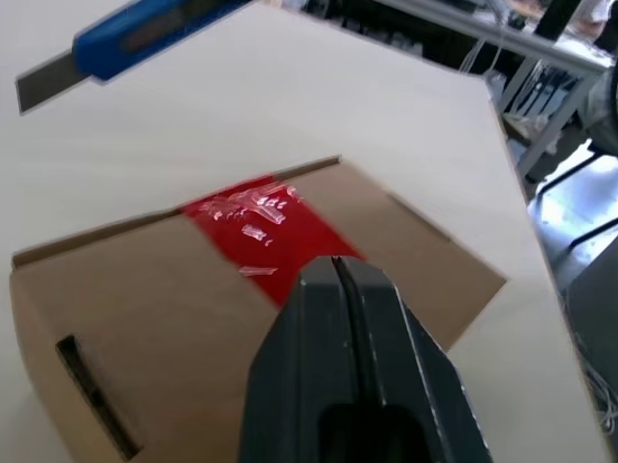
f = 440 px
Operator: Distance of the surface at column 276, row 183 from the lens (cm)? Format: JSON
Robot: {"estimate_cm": 18.0}
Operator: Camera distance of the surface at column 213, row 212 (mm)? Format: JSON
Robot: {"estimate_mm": 152}
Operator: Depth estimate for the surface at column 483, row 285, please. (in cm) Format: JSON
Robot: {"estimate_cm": 17.0}
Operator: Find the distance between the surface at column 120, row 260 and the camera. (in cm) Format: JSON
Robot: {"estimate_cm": 12.2}
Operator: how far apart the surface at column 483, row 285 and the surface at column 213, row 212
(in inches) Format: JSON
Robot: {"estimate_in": 4.1}
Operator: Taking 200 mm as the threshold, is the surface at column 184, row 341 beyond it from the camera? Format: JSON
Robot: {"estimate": false}
